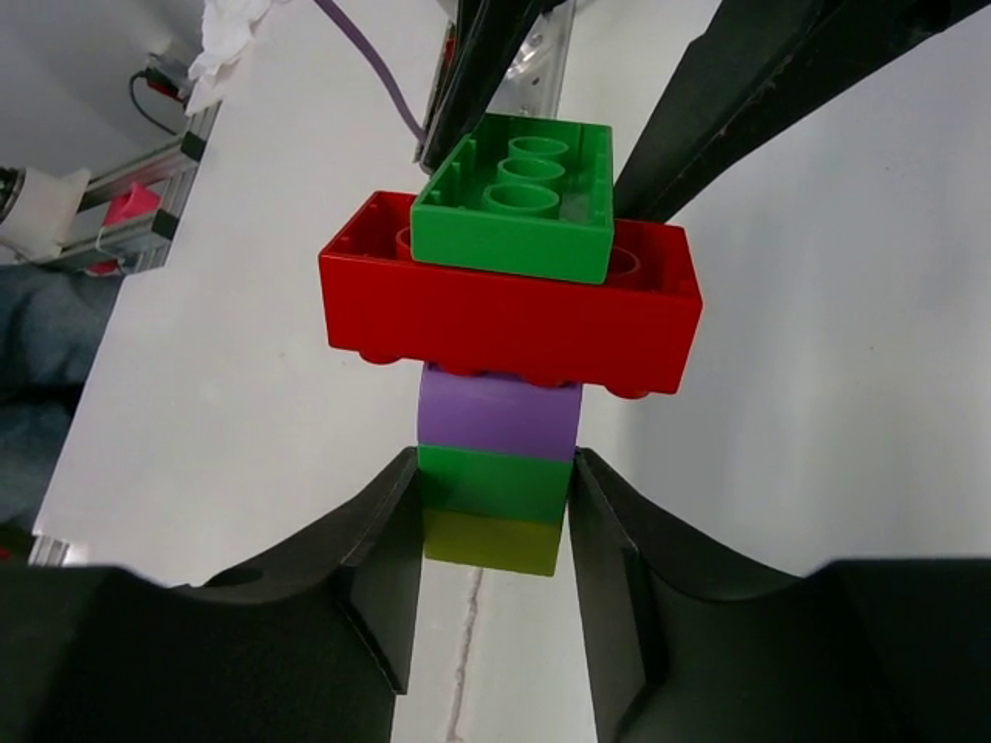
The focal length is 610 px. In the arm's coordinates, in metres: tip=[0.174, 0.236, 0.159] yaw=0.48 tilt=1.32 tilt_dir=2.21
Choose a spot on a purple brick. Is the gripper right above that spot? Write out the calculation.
Purple brick: pixel (497, 414)
Spot straight below the gripper: (495, 467)
Offset right in the image ≈ 0.017 m
Offset up in the image ≈ 0.002 m
Image right, in the arm's axes = (cos(yaw), sin(yaw)) = (cos(0.48), sin(0.48)) = (0.887, 0.462)
Image up, in the arm's axes = (-sin(yaw), cos(yaw)) = (-0.462, 0.887)
Move = offset right × image right + offset up × image up = 0.017 × (0.887, 0.462) + 0.002 × (-0.462, 0.887) = (0.014, 0.010) m
New position = tip + move = (0.174, 0.236) + (0.014, 0.010) = (0.188, 0.246) m
Distance to move = √(0.014² + 0.010²) = 0.017 m
Lined up (within 0.02 m)? 0.017 < 0.02, so yes
